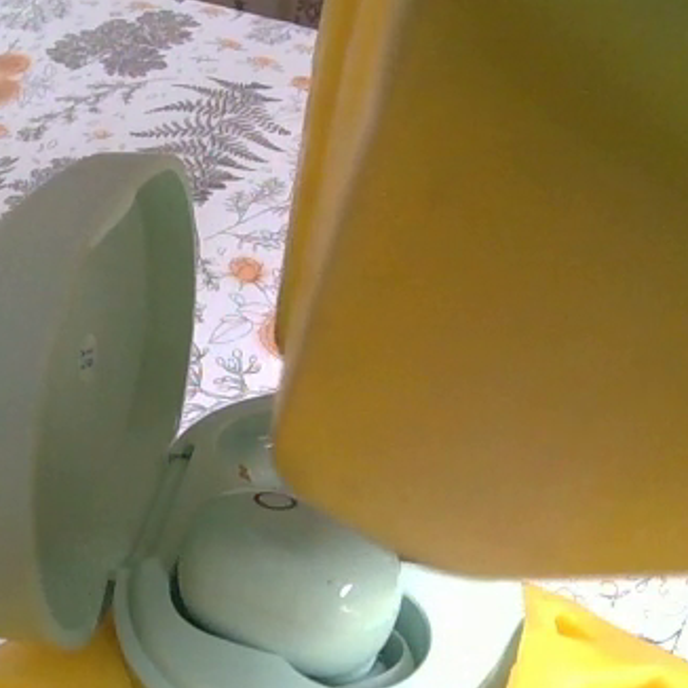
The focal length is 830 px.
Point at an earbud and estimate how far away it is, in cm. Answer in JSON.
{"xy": [277, 579], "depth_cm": 7.1}
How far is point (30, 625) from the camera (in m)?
0.064
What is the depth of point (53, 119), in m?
0.543
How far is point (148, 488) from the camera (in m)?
0.093
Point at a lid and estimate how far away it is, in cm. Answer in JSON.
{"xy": [112, 361], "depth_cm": 9.8}
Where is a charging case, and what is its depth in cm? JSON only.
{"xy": [66, 488], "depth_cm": 8.4}
